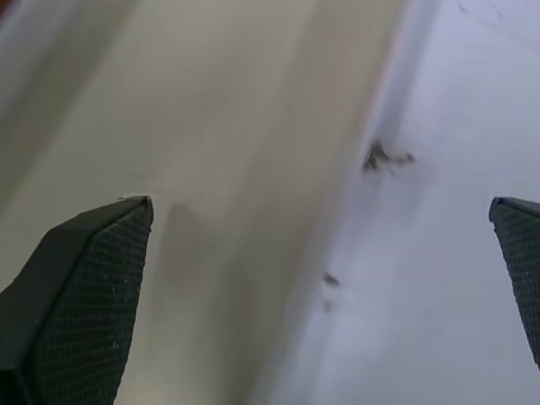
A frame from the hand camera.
Q1. Along the viewing direction, how far away is the spot at (87, 310)?
A1. roughly 71mm

Q2. Let me check the distance from the spot at (229, 404) to the spot at (320, 108).
A2. roughly 75mm

Q3. Looking at this photo, what's the depth of the spot at (74, 255)?
A3. roughly 70mm

Q4. Report the depth value at the spot at (229, 404).
A4. roughly 112mm

Q5. Determine whether the spot at (239, 66) is positioned at a distance of less than 180mm from the camera. True or false?
A5. true

Q6. Quick one: the spot at (112, 345) or the spot at (320, 108), which is farther out from the camera?
A6. the spot at (320, 108)

